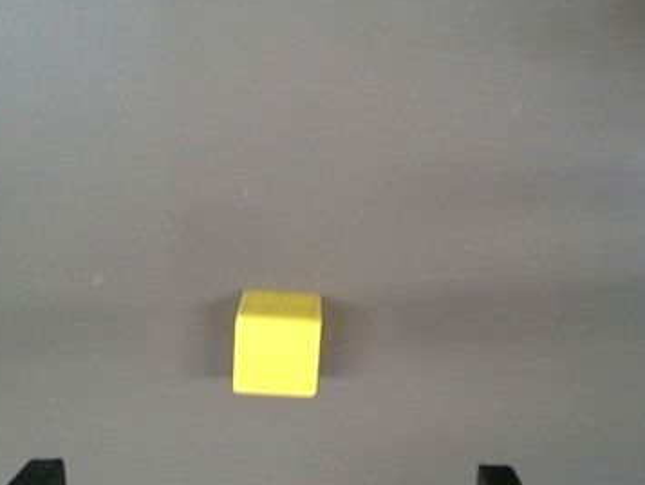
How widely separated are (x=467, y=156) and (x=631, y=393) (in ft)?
0.658

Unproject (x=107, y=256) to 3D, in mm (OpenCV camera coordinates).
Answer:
(-136, 8, 444)

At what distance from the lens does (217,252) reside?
444 mm

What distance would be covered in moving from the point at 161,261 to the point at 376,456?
0.198 metres

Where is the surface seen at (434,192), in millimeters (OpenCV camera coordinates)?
(70, -31, 435)

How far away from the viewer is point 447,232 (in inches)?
17.41

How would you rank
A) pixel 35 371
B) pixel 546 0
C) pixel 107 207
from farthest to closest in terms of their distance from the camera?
1. pixel 35 371
2. pixel 107 207
3. pixel 546 0

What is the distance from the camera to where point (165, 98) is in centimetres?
41.8

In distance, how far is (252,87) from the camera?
1.369 feet

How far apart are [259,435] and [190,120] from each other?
216mm

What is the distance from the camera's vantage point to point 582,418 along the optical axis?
1.566ft

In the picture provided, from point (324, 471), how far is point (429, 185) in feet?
0.690

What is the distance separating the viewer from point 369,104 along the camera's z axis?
421 mm

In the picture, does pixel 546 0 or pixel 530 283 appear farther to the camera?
pixel 530 283

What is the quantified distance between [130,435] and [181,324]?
8.9 cm

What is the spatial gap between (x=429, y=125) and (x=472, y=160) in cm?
3.5

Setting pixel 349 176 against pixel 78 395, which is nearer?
pixel 349 176

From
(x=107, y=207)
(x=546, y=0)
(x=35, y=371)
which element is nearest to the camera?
(x=546, y=0)

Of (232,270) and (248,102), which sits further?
(232,270)

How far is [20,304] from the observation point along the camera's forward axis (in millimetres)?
452

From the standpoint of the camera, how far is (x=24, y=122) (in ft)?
1.381

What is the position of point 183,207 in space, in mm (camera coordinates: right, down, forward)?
(-87, -22, 436)

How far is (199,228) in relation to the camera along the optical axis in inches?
17.32
